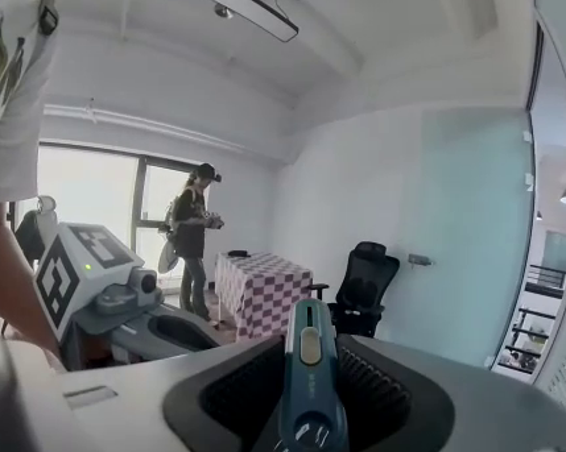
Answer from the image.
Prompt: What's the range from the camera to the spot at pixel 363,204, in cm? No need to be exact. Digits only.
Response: 196

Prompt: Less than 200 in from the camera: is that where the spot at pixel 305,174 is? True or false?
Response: true

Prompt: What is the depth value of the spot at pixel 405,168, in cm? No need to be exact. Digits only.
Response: 162

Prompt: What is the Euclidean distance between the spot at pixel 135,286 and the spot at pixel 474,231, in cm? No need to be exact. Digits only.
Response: 186

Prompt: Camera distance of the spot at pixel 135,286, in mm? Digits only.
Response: 166

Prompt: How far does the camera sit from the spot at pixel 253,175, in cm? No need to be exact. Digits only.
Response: 315

